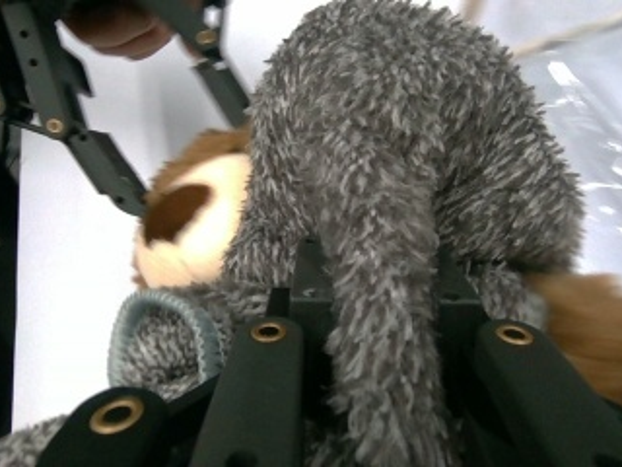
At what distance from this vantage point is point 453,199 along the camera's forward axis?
9.9 cm

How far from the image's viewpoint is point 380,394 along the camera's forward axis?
0.065 m

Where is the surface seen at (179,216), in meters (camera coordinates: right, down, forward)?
(-0.048, -0.006, 0.158)

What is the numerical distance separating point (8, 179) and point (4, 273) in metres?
0.164

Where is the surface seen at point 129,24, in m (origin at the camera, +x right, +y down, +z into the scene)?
(-0.084, -0.097, 0.198)

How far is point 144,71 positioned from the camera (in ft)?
1.117

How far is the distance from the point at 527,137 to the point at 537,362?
0.056 metres

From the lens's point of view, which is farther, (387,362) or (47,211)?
(47,211)

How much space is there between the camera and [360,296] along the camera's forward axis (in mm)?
73

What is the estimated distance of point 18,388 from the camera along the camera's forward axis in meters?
0.225

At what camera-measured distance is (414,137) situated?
8.7 cm

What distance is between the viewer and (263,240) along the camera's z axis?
0.346 ft

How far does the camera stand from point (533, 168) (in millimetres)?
95

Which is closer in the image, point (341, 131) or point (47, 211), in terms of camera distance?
point (341, 131)

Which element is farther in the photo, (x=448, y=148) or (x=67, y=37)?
(x=67, y=37)

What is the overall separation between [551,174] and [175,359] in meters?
0.095

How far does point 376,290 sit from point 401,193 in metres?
0.021

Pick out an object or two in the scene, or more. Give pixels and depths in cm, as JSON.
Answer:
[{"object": "fuzzy grey sock", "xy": [399, 195], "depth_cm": 8.1}]
